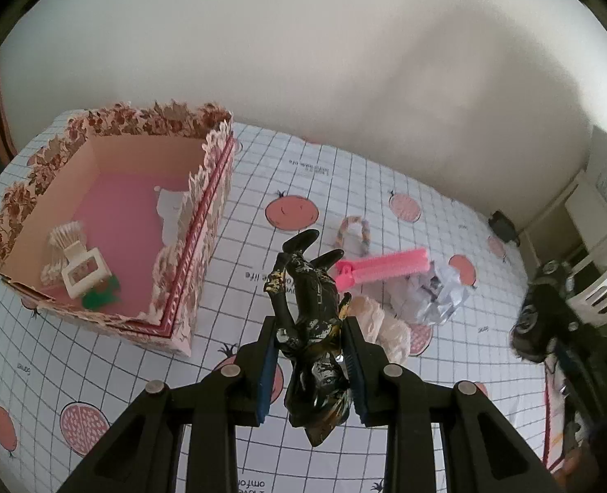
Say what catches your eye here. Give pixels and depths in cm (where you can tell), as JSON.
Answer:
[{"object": "pink hair roller clip", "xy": [381, 267], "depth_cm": 25.0}, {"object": "pastel hair tie", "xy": [352, 230]}, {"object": "cream lace scrunchie", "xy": [385, 326]}, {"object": "white hair clip", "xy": [82, 271]}, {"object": "floral cardboard box", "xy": [195, 240], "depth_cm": 18.2}]

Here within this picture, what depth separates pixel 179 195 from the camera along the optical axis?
0.274 metres

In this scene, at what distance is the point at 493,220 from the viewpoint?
1.472 feet

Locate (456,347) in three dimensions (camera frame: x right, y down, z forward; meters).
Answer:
(0.205, 0.132, 0.272)

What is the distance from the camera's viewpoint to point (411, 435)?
0.155 feet

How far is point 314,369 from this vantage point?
0.095 m

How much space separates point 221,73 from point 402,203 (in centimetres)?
43.5

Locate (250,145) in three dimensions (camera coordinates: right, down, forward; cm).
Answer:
(-9.0, -17.1, 39.5)

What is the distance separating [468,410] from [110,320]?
0.182m

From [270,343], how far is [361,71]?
465mm

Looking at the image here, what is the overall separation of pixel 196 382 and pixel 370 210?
32.3 cm

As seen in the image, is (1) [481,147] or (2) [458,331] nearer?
(2) [458,331]

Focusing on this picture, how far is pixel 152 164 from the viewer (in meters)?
0.284

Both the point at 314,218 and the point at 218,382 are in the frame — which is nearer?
the point at 218,382

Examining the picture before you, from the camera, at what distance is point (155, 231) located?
0.256 metres

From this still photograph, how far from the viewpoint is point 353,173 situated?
416mm

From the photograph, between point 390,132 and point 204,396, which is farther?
point 390,132

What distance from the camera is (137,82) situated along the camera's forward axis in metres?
0.405
